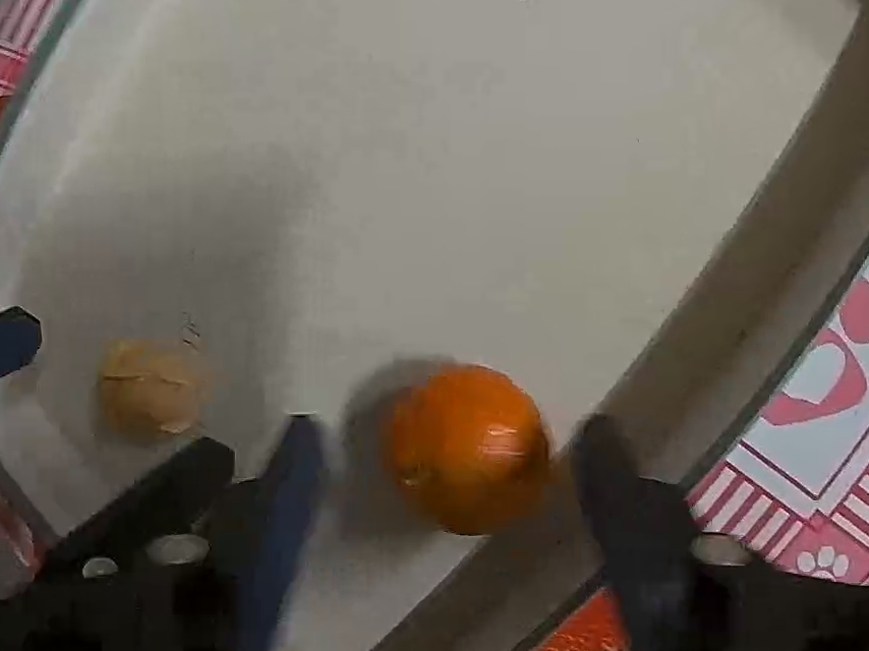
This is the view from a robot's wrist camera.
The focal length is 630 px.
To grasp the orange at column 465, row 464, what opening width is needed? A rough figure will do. 4cm.
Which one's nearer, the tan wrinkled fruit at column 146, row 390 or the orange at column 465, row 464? The orange.
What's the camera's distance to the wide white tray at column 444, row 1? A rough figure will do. 16cm.
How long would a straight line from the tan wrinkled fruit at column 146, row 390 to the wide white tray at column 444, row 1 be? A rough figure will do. 13cm.
